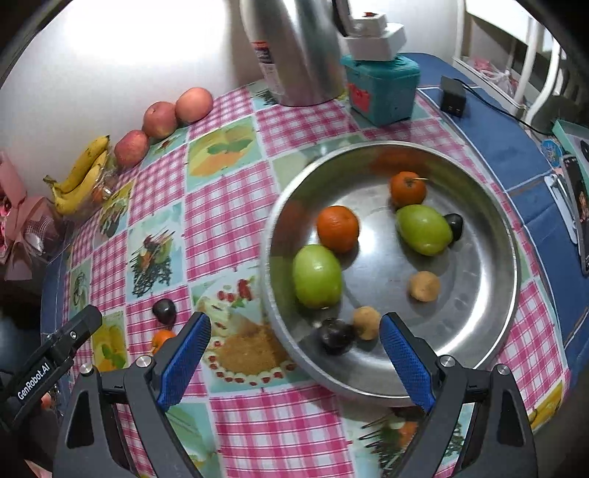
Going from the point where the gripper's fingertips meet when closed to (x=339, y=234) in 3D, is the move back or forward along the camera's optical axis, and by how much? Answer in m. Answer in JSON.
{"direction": "forward", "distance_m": 0.046}

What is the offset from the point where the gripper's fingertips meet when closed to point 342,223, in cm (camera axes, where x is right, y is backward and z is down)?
(3.8, -4.5, -6.0)

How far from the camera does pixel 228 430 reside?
16.1 centimetres

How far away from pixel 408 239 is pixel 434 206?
61 millimetres

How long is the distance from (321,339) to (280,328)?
0.113 feet

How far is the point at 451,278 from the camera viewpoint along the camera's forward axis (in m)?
0.166

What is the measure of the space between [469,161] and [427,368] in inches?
10.35

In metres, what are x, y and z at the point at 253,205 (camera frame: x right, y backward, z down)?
(-0.043, -0.239, -0.052)

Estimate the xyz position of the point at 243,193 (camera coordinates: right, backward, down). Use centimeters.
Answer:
(-5.8, -24.9, -6.8)

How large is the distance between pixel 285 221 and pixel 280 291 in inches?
2.35

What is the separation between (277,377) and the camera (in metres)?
0.175

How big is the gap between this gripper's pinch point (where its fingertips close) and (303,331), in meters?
0.044

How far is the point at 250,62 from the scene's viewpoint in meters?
0.313

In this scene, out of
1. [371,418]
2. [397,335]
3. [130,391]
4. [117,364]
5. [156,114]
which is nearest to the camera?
[130,391]

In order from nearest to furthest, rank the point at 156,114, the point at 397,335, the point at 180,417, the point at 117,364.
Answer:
the point at 397,335 < the point at 180,417 < the point at 117,364 < the point at 156,114

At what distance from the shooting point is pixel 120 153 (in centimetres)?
31.0

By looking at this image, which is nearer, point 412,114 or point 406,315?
point 406,315

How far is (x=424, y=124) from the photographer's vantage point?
23.0 cm

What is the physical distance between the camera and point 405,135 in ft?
0.754

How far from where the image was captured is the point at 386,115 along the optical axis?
223 millimetres

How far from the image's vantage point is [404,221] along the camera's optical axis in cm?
17.0

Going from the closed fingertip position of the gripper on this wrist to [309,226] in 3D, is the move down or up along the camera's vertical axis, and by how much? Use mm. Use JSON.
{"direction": "up", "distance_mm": 61}

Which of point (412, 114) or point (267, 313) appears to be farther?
point (412, 114)

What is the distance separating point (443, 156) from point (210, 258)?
0.262 meters

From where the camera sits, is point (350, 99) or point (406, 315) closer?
point (406, 315)

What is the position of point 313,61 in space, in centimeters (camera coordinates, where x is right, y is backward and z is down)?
(2.7, -22.0, -25.6)

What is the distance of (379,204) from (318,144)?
108mm
